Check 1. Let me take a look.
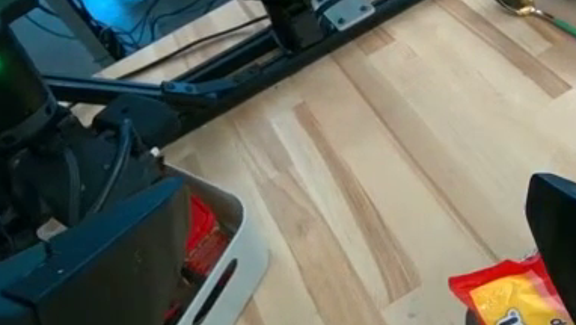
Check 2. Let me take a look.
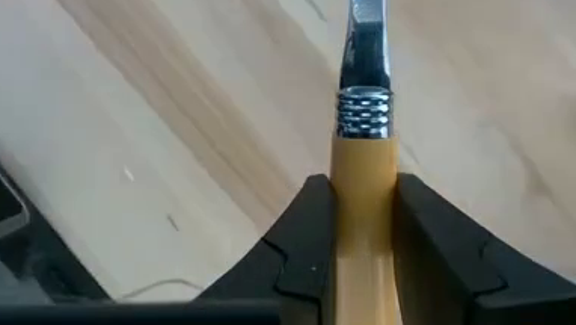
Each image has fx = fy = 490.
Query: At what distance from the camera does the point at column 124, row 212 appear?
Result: Roughly 22.8 cm.
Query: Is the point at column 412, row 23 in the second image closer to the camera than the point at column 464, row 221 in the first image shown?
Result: Yes.
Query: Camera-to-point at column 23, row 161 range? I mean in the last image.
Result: Roughly 22.6 cm.
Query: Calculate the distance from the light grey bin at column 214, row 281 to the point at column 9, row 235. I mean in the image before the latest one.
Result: Roughly 13.8 cm.
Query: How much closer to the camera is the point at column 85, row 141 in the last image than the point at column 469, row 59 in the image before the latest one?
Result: 26.9 cm.
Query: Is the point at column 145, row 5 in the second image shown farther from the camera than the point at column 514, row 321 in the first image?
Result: No.
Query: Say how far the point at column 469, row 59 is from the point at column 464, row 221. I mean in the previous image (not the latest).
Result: Roughly 18.3 cm.
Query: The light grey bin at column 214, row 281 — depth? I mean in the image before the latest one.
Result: Roughly 37.7 cm.
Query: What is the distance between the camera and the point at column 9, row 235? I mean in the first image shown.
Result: Roughly 31.9 cm.
